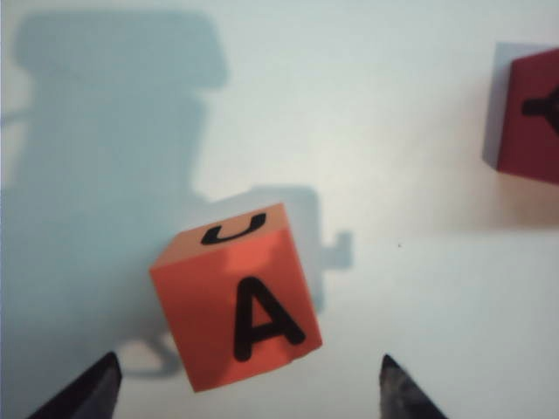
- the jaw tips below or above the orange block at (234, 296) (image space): Below
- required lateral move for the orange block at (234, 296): Left
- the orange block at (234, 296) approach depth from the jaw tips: 46mm
